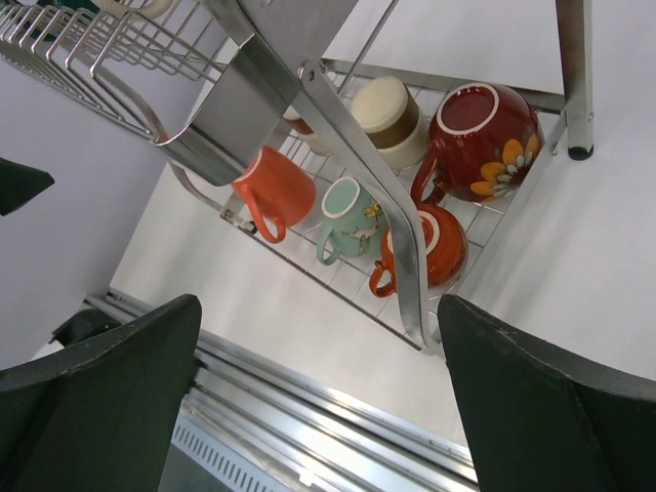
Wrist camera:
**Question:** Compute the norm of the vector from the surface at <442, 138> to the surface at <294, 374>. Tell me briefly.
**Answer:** The distance from the surface at <442, 138> to the surface at <294, 374> is 331 millimeters.

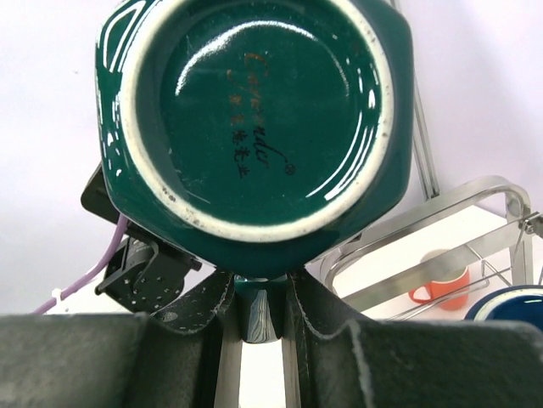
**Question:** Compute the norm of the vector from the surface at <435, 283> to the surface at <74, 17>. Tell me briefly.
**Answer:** The distance from the surface at <435, 283> to the surface at <74, 17> is 728 millimeters.

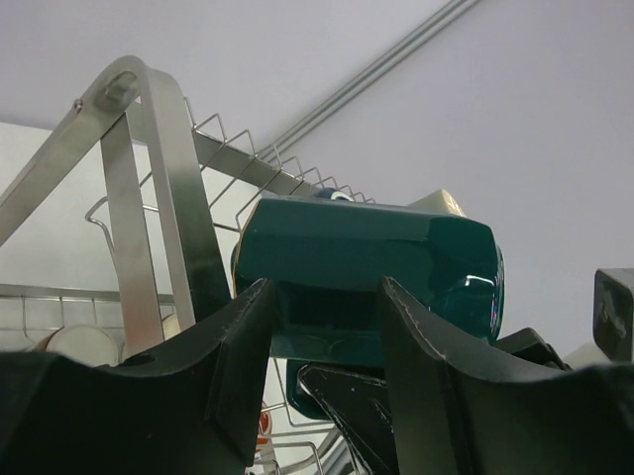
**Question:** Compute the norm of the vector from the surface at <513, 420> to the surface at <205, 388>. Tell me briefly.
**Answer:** The distance from the surface at <513, 420> to the surface at <205, 388> is 51 millimeters.

